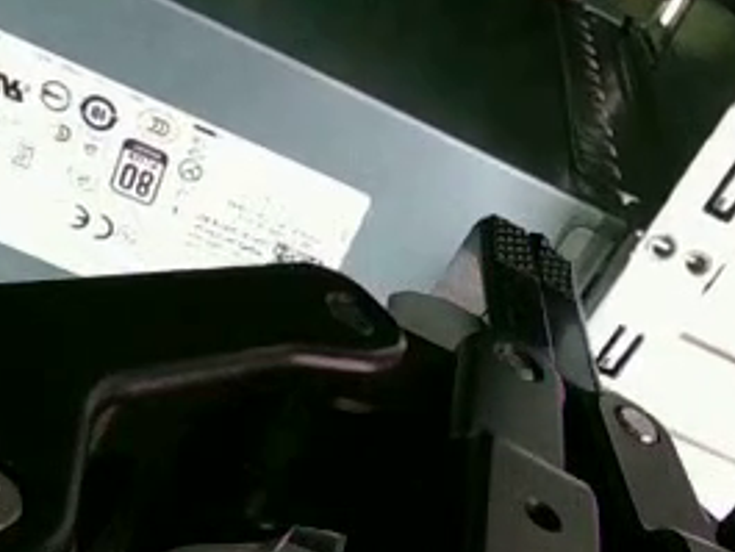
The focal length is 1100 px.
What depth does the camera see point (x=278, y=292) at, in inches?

Roughly 4.5 inches from the viewpoint.

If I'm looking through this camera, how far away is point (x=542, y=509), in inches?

Roughly 3.7 inches from the viewpoint.

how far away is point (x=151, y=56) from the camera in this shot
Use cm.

Roughly 20.3 centimeters.

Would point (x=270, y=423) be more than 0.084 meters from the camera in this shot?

yes

